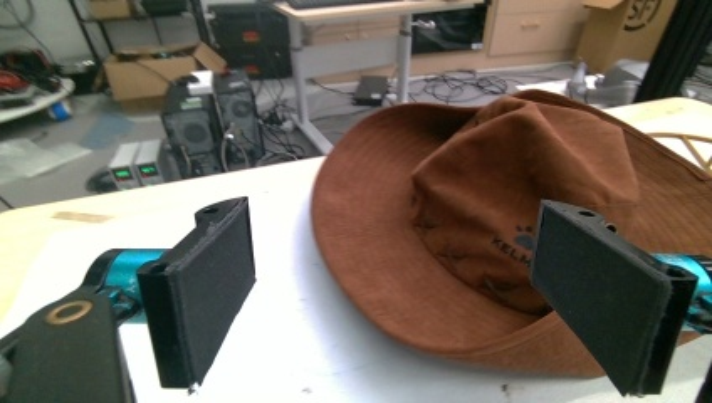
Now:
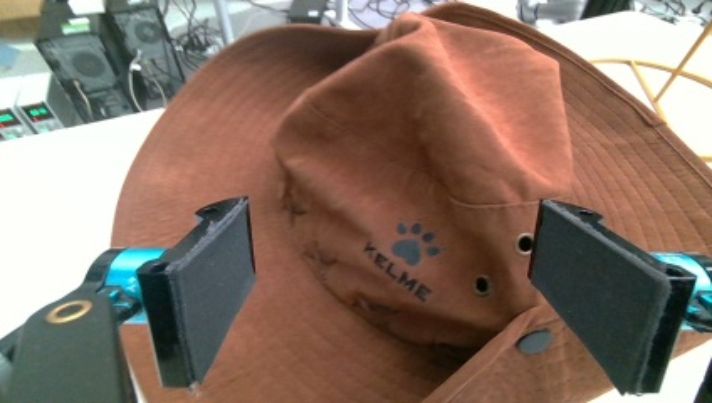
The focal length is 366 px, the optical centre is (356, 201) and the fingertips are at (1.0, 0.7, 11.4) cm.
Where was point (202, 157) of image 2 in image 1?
[353, 188]
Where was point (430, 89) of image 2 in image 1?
[540, 140]
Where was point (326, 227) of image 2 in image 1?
[457, 232]
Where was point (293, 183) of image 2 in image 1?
[428, 205]
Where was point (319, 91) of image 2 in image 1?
[460, 141]
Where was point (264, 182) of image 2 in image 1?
[398, 208]
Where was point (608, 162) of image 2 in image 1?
[668, 207]
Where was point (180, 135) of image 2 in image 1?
[338, 173]
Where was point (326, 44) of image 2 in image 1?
[436, 116]
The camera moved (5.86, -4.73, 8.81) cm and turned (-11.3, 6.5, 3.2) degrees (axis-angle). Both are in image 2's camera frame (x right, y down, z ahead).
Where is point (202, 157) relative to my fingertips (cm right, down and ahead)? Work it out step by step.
In image 1: (353, 188)
Lens distortion: small
Corrected for the turn = (353, 188) rotated by (11.3, -6.5, -3.2) degrees = (308, 115)
Shift in x = 308 - 202 = 106 px
Pixels from centre = 308 - 356 = -48 px
Depth = (focal length * move right - pixels from centre * move ahead) / shift = (366 * 5.86 - (-48) * 8.81) / 106 = (2144.76 - (-422.88)) / 106 = 2567.64 / 106 = 24.2 cm
Right of the camera = (x - centre x) * depth / focal length = (202 - 356) * 24.2 / 366 = -10.2 cm
Down from the camera = (y - centre y) * depth / focal length = (157 - 201) * 24.2 / 366 = -2.9 cm
Offset = (right, down, depth) - fingertips = (-10.2, -2.9, 24.2) - (1.0, 0.7, 11.4) = (-11.2, -3.6, 12.8) cm
Between the fingers? no
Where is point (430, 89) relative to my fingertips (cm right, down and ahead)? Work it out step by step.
In image 1: (540, 140)
Lens distortion: small
Corrected for the turn = (540, 140) rotated by (11.3, -6.5, -3.2) degrees = (493, 58)
Shift in x = 493 - 430 = 63 px
Pixels from centre = 493 - 356 = 137 px
Depth = (focal length * move right - pixels from centre * move ahead) / shift = (366 * 5.86 - 137 * 8.81) / 63 = (2144.76 - 1206.97) / 63 = 937.79 / 63 = 14.9 cm
Right of the camera = (x - centre x) * depth / focal length = (430 - 356) * 14.9 / 366 = 3.0 cm
Down from the camera = (y - centre y) * depth / focal length = (89 - 201) * 14.9 / 366 = -4.6 cm
Offset = (right, down, depth) - fingertips = (3.0, -4.6, 14.9) - (1.0, 0.7, 11.4) = (2.0, -5.3, 3.5) cm
Between the fingers? no
